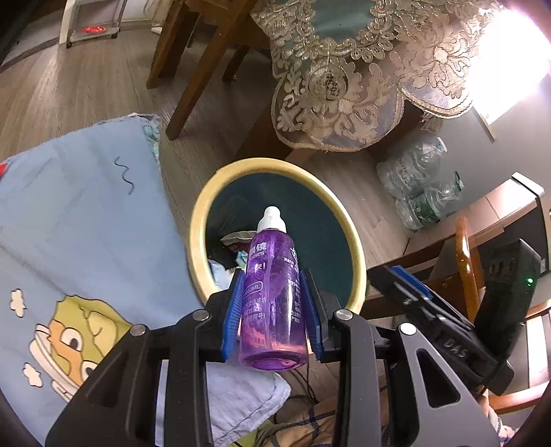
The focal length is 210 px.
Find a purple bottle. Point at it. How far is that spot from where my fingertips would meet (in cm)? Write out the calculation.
Where the fingertips would meet: at (272, 280), depth ≈ 13.1 cm
Purple bottle: at (272, 343), depth ≈ 7.8 cm
Forward = object depth − fingertip depth = 7.8 − 13.1 = -5.3 cm
Right of the fingertips ≈ 0.0 cm
Down from the fingertips ≈ 1.5 cm
Total distance = √(forward² + right² + down²) = √((-5.3)² + 0.0² + 1.5²) = 5.5 cm
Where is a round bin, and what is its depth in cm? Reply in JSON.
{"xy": [243, 196], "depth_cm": 31.4}
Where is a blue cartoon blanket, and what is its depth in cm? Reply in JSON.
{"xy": [92, 253], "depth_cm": 15.3}
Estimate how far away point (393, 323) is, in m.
0.704
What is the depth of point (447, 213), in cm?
93.9
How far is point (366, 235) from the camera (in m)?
0.842
